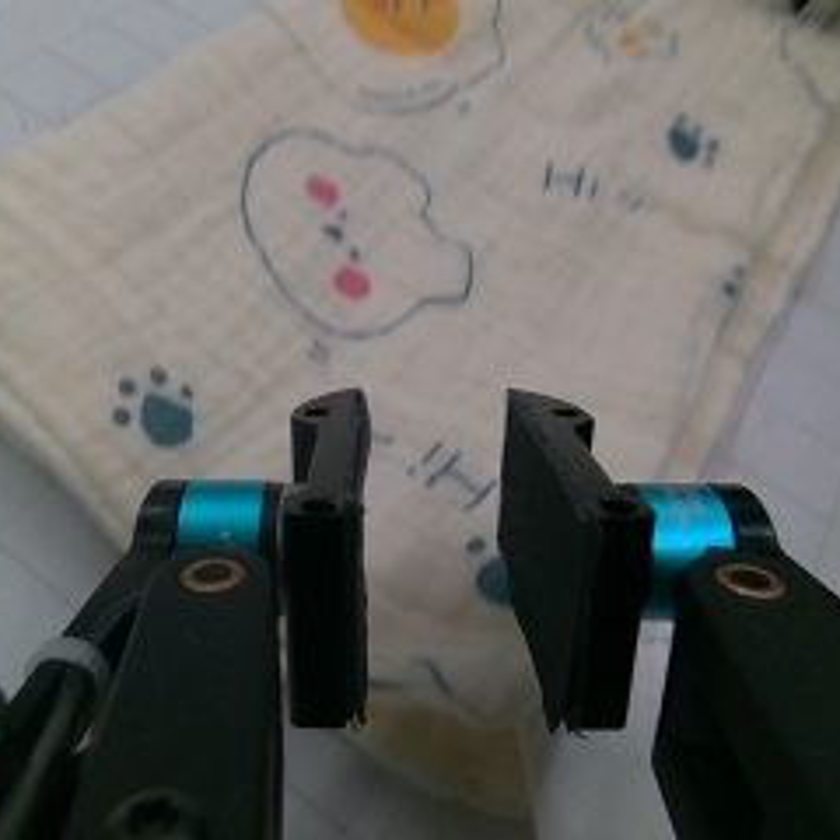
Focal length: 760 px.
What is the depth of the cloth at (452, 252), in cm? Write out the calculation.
True size ≈ 15.6 cm
Opposite edges: (163, 67), (723, 425)
Size in the image = √((723 - 163)² + (425 - 67)²) = 665 px
Depth = focal length × true size / size in the image = 760 × 15.6 / 665 = 17.8 cm
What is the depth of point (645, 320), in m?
0.17
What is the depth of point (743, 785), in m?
0.06
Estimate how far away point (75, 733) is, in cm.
6.0
